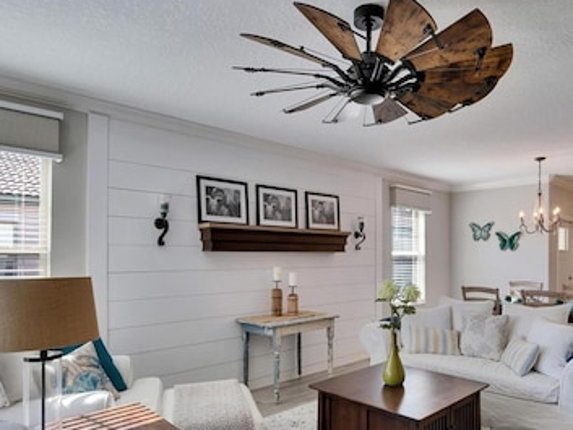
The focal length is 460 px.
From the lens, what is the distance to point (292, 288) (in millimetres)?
4775

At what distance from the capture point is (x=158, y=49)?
9.10 ft

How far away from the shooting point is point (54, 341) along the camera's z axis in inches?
65.8

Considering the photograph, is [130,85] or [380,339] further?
[380,339]

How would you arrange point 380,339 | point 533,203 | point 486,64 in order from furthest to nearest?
point 533,203 → point 380,339 → point 486,64

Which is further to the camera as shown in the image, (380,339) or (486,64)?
(380,339)

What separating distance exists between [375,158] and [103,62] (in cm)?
319

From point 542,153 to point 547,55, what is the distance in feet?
8.62

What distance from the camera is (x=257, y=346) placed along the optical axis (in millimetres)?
4582

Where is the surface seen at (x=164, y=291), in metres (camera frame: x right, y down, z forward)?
(-1.02, 0.67, 4.04)

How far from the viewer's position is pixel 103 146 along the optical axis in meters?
3.81

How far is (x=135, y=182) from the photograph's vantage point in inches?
156

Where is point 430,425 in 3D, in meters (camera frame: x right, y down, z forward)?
(0.87, 1.27, 2.57)

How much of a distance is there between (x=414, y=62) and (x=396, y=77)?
0.73 feet

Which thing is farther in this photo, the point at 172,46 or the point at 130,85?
the point at 130,85

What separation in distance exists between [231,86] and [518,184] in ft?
16.2

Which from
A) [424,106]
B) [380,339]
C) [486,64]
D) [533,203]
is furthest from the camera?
[533,203]

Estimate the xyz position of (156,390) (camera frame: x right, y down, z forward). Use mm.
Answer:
(-827, 1148, 3009)

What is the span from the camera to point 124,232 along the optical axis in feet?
12.7

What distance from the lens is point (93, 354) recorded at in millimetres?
3081

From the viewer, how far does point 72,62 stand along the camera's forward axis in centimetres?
303

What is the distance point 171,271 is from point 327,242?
1.81m

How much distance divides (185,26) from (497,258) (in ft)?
19.1
